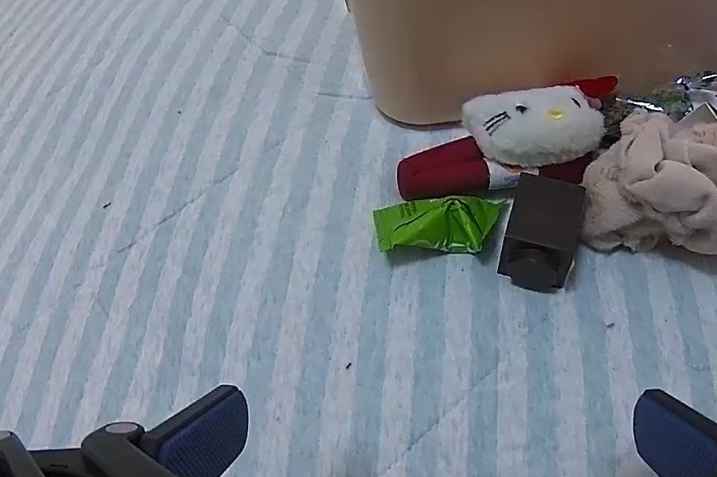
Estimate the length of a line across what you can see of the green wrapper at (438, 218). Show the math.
Actual span ≈ 2.5 cm
Opposite edges: (438, 252), (439, 198)
Apparent span = √((439 - 438)² + (252 - 198)²) = 54 px
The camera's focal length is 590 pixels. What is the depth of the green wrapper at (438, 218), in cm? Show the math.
Depth = focal length × actual span / apparent span = 590 × 2.5 / 54 = 27.3 cm
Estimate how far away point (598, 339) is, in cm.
25.6
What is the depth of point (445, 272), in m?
0.28
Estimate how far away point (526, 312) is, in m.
0.26
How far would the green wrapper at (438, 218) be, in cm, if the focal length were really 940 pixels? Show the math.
Depth = focal length × actual span / apparent span = 940 × 2.5 / 54 = 43.5 cm
